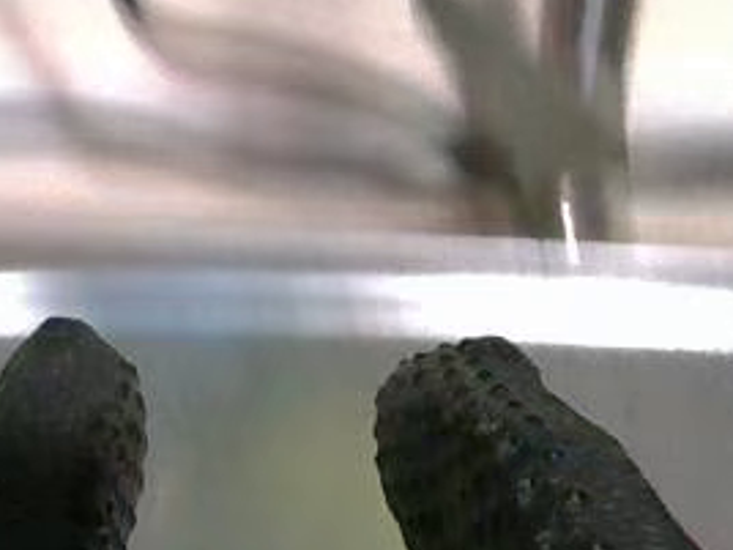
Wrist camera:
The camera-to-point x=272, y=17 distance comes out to 15.2 inches.
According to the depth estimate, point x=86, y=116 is 15.2 inches from the camera.
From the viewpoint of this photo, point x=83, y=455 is 3.1 inches away.
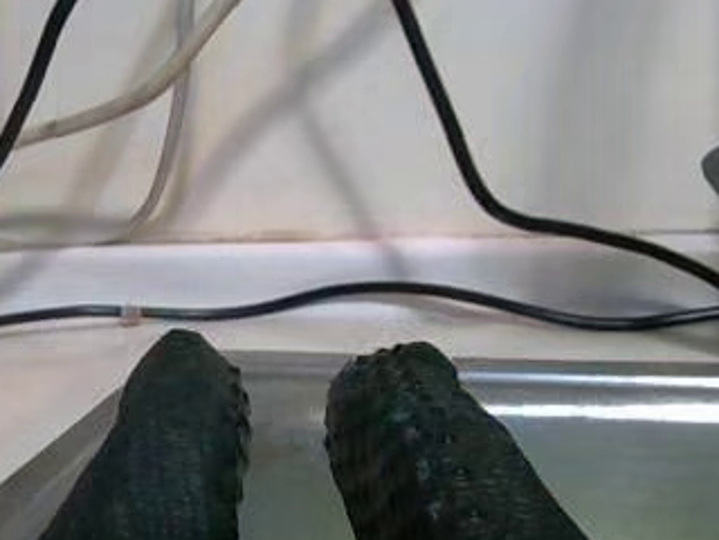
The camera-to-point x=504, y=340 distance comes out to 15.7 inches.
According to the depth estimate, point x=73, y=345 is 16.5 inches from the camera.
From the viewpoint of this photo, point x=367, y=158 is 17.3 inches away.
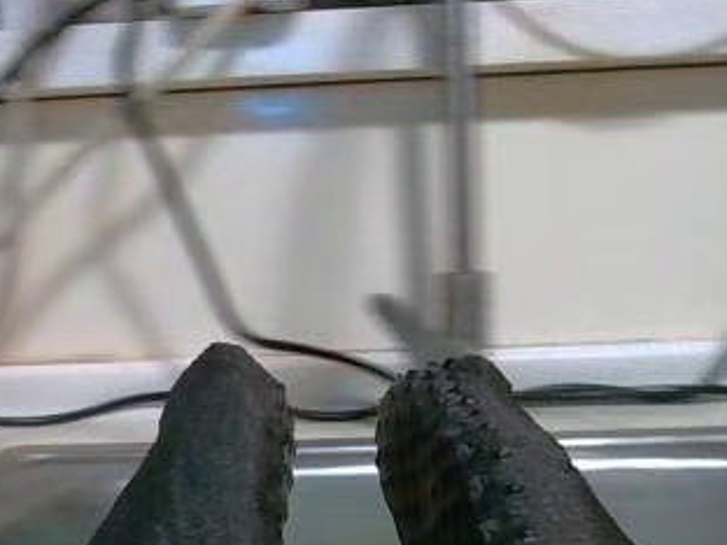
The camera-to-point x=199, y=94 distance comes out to 22.4 inches.
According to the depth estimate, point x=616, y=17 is 21.4 inches from the camera.
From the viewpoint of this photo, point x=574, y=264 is 23.0 inches away.
